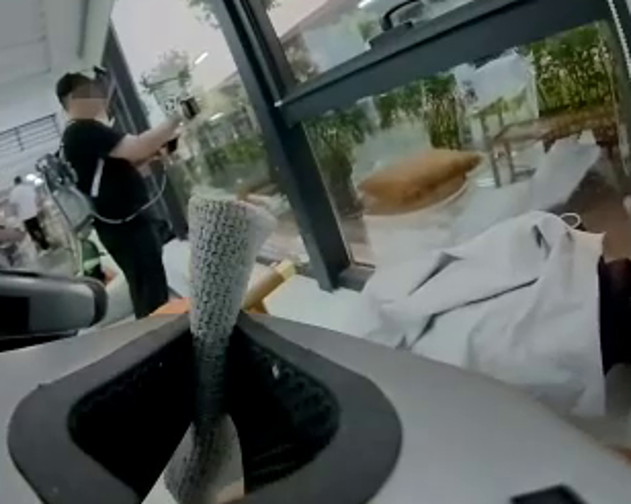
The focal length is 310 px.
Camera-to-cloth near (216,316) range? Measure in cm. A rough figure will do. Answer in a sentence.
The cloth near (216,316) is at a depth of 9 cm.
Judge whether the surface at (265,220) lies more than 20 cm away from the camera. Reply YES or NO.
NO
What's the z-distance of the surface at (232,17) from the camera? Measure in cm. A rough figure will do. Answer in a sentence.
In camera coordinates, the surface at (232,17) has a depth of 76 cm.
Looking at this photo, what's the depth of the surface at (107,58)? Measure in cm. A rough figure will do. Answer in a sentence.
The surface at (107,58) sits 164 cm from the camera.
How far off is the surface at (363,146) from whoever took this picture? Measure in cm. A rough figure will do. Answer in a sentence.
From the lens, the surface at (363,146) is about 98 cm away.
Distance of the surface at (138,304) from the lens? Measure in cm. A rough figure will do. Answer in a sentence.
The range from the camera to the surface at (138,304) is 131 cm.
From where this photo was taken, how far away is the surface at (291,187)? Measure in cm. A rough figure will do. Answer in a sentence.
The surface at (291,187) appears at a camera distance of 103 cm.
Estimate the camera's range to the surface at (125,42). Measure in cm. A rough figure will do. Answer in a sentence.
Looking through the camera, the surface at (125,42) is about 145 cm away.
